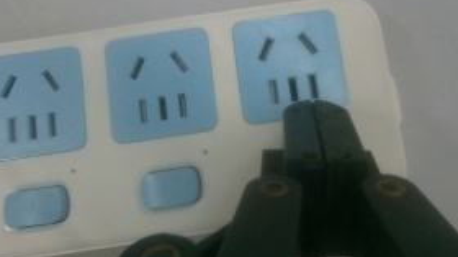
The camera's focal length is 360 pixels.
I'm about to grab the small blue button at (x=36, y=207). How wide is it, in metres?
approx. 0.011 metres
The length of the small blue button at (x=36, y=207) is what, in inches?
approx. 0.7 inches
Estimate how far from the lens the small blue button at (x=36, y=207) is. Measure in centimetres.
approx. 10.7 centimetres
